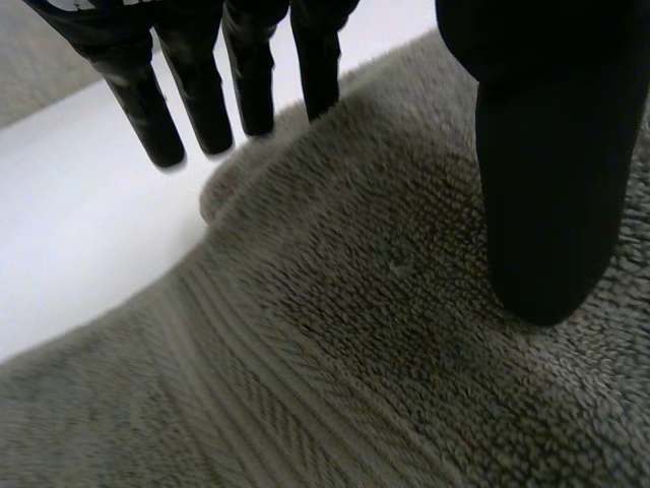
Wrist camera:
point (40, 163) further from lens than point (5, 252)
(yes/no)
Yes.
Which is nearer to us in this shot, point (0, 199) or point (102, 218)? Reply in plain English.
Of point (102, 218) and point (0, 199), the one nearer the lens is point (102, 218).
Any idea how far point (40, 163) is from point (47, 68)? Reply in plain English.
distance from point (40, 163) to point (47, 68) is roughly 20.2 cm
distance from camera to point (48, 153)? Reply in plain English.
The camera's distance to point (48, 153) comes out to 43.6 cm.
Point (47, 68) is it farther from camera than point (118, 123)? (yes/no)
Yes.
Estimate the real-world distance between point (5, 252) and point (102, 218). Reply in plain English.
The segment joining point (5, 252) and point (102, 218) has a length of 8.0 cm.
Point (118, 123) and point (0, 199): distance? Reply in plain English.
The straight-line distance between point (118, 123) and point (0, 199) is 13.8 cm.
